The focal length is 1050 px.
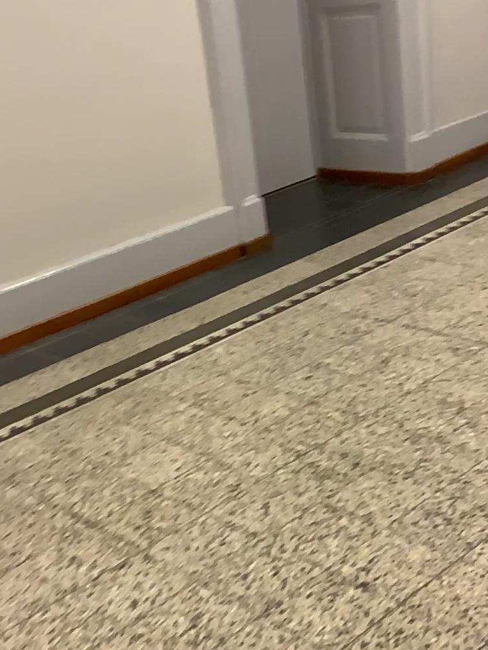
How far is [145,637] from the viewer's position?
2.09 m

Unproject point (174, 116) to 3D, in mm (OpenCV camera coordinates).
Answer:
(-279, -839, 4255)

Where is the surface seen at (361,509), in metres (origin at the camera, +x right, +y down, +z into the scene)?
(0.28, 0.44, 2.47)

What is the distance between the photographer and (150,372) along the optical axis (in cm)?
339

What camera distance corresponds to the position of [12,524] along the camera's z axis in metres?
2.59

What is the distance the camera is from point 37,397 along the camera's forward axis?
3321mm

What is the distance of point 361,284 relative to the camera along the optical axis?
155 inches

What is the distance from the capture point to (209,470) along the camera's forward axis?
2739mm

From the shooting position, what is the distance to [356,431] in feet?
9.34

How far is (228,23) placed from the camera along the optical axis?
433cm

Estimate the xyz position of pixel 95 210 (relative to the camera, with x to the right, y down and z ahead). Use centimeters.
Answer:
(-57, -44, 405)

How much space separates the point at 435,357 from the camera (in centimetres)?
323
